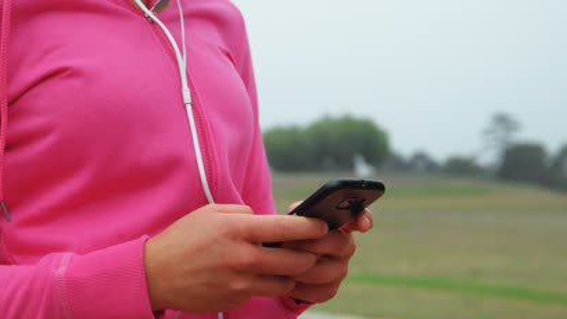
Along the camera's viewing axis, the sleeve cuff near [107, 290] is 73.7 centimetres out.
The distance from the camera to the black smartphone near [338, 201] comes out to 76.1 centimetres.
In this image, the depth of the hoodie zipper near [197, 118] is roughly 83.1 centimetres.
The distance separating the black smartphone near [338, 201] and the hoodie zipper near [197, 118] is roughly 15.9 centimetres.
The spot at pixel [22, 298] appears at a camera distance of 73.5 centimetres.
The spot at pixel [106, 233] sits 79.5 centimetres from the camera.
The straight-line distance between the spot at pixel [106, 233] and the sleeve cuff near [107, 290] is 7.3 centimetres.
